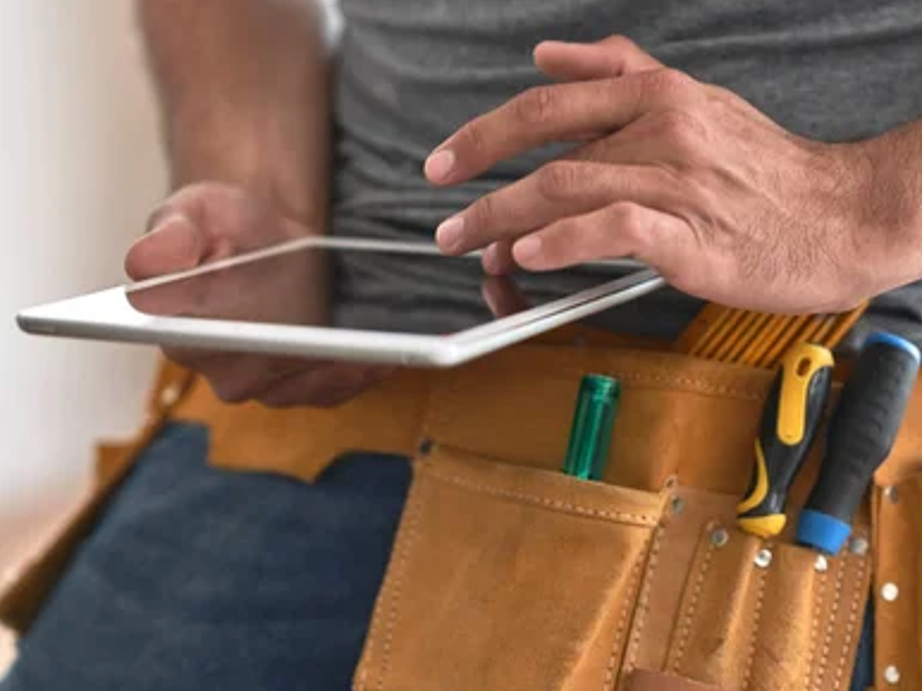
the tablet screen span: 237 mm
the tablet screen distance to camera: 1121 mm
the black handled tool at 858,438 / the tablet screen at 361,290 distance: 281 mm
